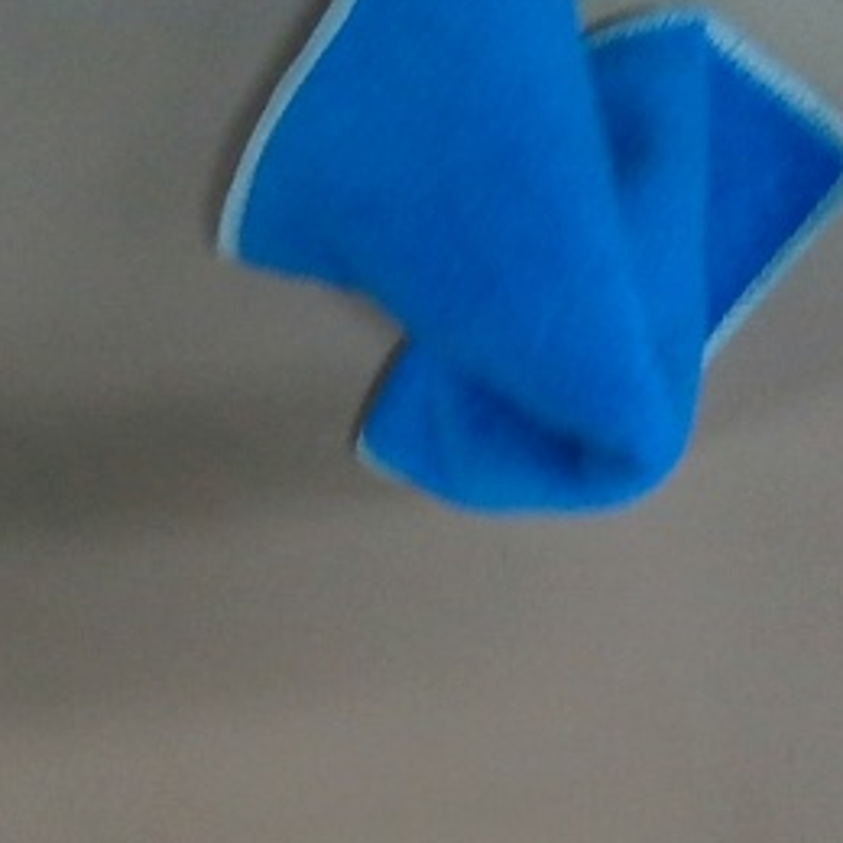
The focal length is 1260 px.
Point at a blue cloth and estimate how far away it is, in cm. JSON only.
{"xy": [572, 205], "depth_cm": 26.7}
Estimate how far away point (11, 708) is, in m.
0.425
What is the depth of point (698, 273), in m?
0.305
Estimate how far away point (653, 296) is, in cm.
29.2
